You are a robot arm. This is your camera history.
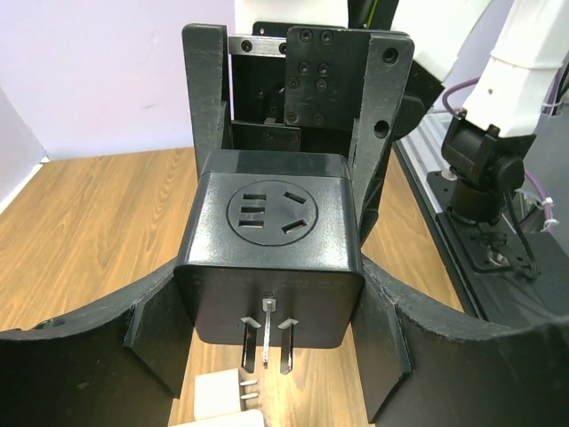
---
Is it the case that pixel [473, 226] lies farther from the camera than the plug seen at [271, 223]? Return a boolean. true
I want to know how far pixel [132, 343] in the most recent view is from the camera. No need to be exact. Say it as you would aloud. eight centimetres
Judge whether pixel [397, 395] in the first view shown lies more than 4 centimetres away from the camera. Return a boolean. true
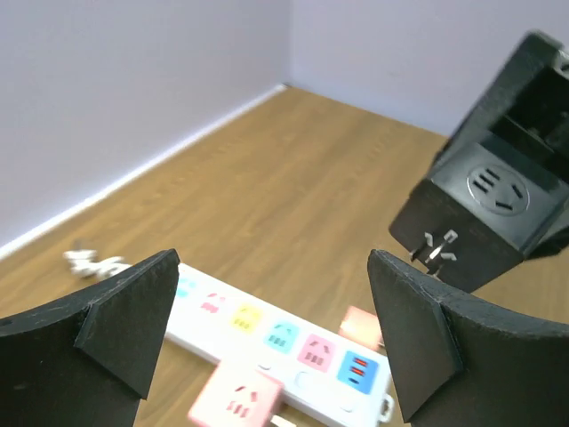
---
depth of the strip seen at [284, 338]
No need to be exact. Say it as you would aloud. thirty-six centimetres
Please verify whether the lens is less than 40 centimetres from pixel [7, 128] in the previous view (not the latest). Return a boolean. false
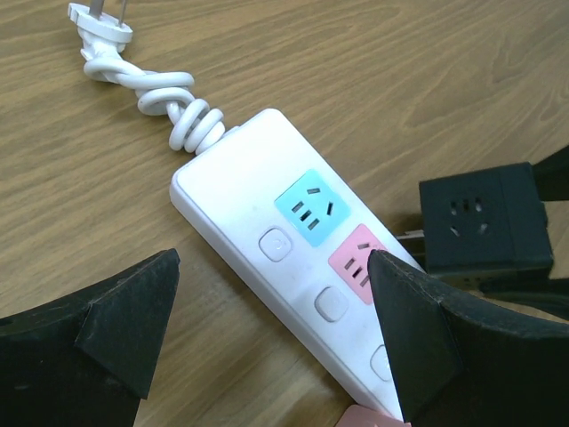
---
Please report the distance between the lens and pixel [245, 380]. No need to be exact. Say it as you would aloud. eighteen centimetres
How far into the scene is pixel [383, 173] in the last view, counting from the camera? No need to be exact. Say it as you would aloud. twenty-five centimetres
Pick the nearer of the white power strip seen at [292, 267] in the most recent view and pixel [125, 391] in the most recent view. pixel [125, 391] in the most recent view
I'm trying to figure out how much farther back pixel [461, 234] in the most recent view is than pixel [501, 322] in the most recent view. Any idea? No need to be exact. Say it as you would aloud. twelve centimetres
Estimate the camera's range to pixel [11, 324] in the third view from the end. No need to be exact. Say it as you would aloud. forty-three centimetres
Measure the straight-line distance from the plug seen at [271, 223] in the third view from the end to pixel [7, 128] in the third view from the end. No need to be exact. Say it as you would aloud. seventy-eight centimetres
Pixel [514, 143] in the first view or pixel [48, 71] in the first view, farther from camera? pixel [48, 71] in the first view
